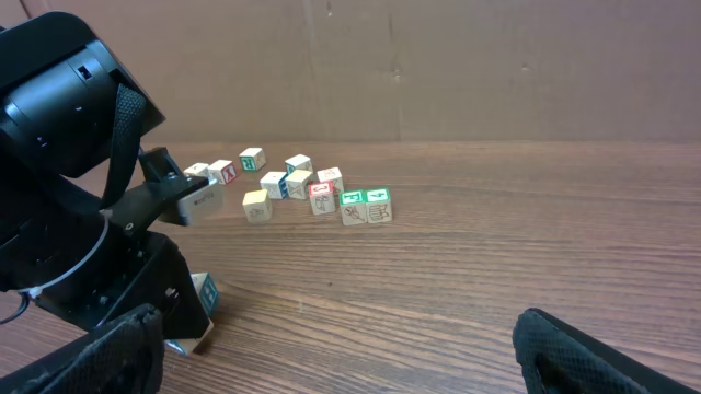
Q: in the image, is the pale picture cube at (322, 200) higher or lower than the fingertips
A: higher
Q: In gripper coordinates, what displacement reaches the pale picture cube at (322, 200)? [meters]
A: left by 0.034, down by 0.125, forward by 0.342
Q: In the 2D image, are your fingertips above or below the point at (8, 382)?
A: above
